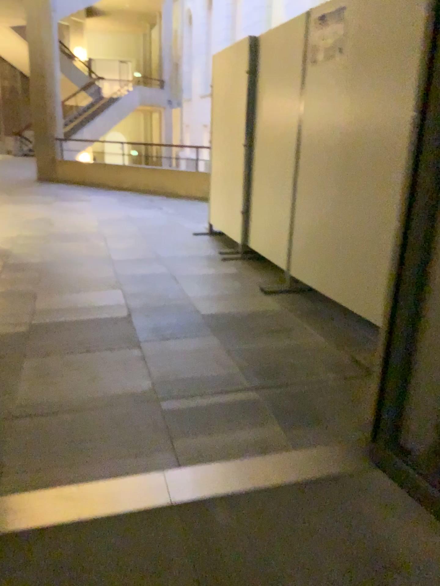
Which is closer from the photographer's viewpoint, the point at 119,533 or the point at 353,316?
the point at 119,533

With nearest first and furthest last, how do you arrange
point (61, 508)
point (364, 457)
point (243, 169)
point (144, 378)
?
1. point (61, 508)
2. point (364, 457)
3. point (144, 378)
4. point (243, 169)

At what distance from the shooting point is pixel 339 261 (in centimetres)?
309

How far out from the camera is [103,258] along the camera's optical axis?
4500 mm

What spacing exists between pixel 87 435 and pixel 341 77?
242 centimetres

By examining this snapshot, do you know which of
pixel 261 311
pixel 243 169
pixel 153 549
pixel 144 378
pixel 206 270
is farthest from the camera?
pixel 243 169

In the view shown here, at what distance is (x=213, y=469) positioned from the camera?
1.71m

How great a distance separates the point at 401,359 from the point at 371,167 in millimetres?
1401

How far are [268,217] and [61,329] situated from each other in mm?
1996

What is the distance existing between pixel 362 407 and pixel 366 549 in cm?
80

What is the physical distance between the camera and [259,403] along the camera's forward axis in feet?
7.16

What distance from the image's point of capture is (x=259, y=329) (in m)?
3.02

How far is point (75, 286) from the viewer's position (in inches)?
146

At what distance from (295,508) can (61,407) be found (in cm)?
107

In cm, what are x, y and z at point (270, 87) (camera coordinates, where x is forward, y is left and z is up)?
(394, -41, 160)

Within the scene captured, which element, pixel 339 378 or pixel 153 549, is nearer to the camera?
pixel 153 549

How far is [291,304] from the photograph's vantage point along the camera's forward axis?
350cm

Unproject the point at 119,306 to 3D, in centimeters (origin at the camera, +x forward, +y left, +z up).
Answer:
(332, 67, -14)

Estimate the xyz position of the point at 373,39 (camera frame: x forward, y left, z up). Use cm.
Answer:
(261, -82, 132)

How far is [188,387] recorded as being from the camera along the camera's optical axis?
231 centimetres

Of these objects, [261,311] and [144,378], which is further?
[261,311]

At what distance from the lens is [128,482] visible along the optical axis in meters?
1.65

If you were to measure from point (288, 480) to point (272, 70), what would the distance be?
323cm
